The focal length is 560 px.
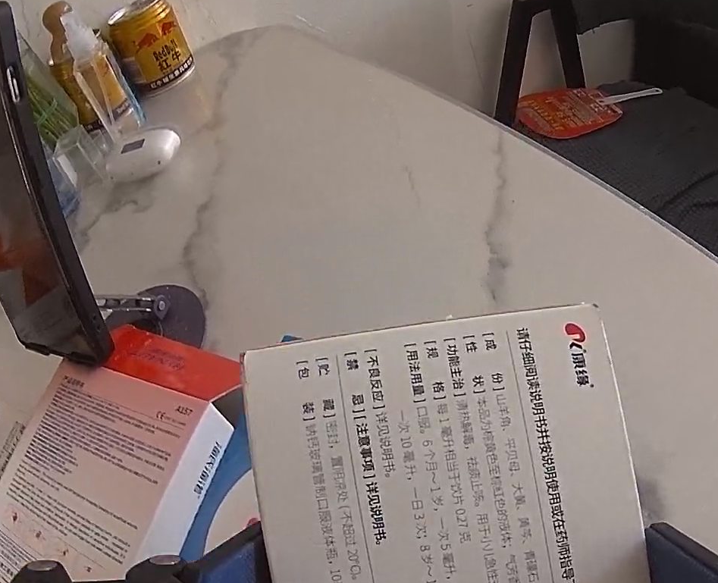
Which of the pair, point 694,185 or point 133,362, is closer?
point 133,362

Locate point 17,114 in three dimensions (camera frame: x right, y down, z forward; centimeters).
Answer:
(-12.6, -6.9, 17.3)

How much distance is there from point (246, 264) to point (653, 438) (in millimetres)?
232

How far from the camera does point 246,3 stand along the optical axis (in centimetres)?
56.3

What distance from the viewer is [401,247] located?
0.299 m

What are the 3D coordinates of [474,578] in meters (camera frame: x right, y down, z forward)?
(0.021, 0.056, 0.099)

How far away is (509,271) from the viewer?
272 millimetres

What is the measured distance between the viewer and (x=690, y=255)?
25.2 cm

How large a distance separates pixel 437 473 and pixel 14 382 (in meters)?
0.321

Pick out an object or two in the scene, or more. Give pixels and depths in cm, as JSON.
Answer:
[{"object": "long flat medicine box", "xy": [443, 476], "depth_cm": 10.9}, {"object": "marble table", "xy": [383, 173], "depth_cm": 34.3}]

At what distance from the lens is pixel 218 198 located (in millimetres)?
372

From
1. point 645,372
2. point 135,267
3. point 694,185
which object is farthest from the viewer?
point 694,185

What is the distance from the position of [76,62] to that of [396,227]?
11.66 inches

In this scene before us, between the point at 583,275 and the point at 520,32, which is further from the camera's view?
the point at 520,32

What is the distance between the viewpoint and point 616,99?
836mm

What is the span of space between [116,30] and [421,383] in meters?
0.508

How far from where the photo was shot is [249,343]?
0.285 metres

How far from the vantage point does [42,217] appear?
19.6 cm
